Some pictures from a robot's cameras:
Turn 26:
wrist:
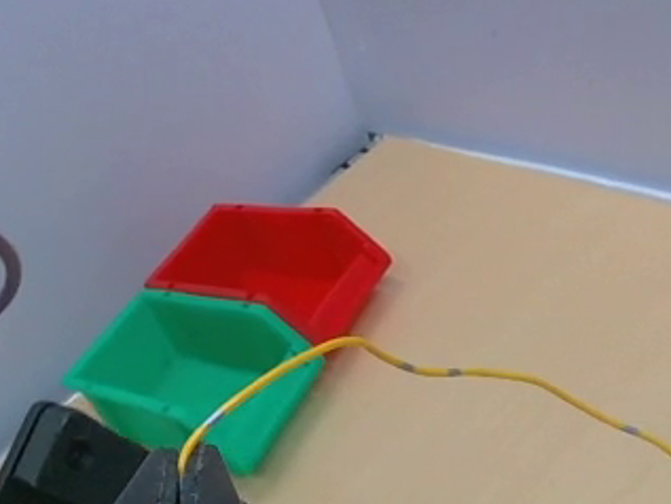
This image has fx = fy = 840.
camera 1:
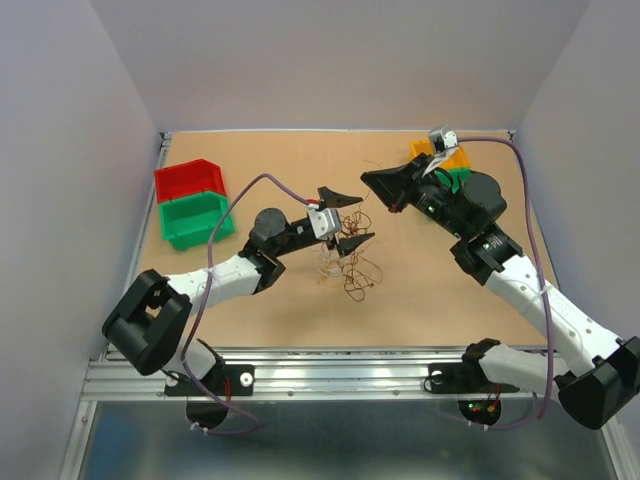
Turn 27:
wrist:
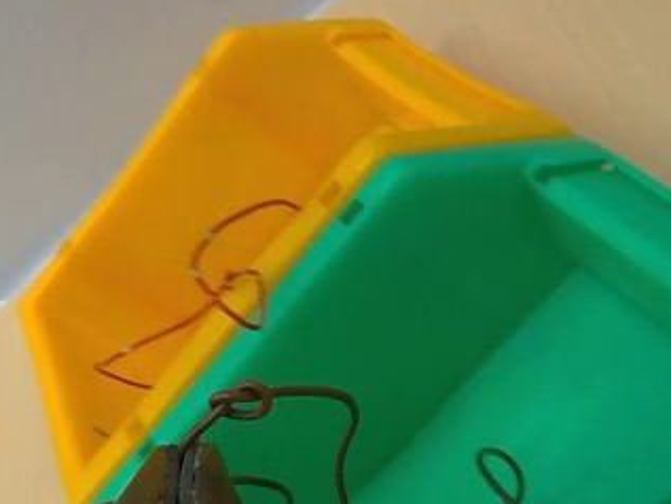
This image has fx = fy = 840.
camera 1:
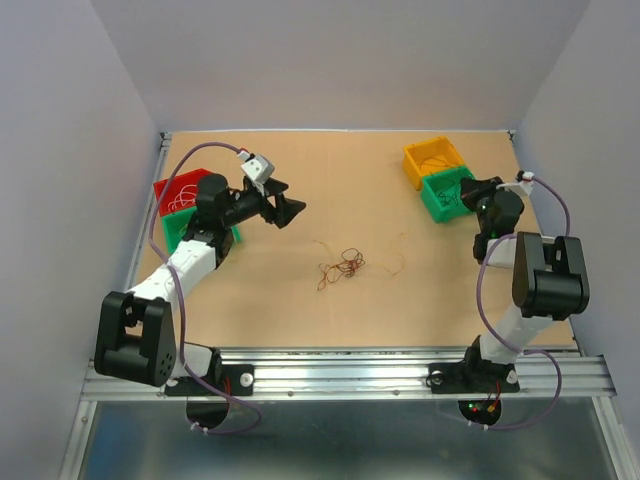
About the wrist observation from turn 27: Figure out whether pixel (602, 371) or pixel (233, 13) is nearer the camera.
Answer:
pixel (602, 371)
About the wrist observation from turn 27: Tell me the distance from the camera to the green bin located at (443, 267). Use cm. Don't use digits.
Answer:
twenty-five centimetres
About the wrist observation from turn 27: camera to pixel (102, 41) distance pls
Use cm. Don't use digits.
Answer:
forty-two centimetres
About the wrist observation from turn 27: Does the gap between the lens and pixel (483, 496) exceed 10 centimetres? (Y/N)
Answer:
Y
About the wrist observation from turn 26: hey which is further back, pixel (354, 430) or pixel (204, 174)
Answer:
pixel (204, 174)
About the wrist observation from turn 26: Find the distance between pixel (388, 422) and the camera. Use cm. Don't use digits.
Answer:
sixty-two centimetres
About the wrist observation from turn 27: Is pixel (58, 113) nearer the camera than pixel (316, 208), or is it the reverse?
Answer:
pixel (316, 208)
